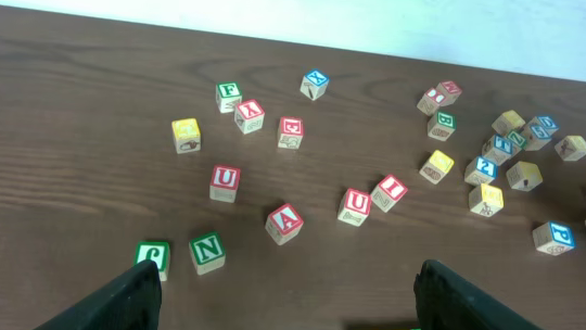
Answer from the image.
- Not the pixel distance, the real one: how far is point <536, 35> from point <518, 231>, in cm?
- 39.2 cm
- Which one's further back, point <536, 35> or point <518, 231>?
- point <536, 35>
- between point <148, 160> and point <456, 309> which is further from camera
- point <148, 160>
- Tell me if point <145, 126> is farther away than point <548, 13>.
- no
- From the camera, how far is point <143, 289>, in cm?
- 8.4 cm
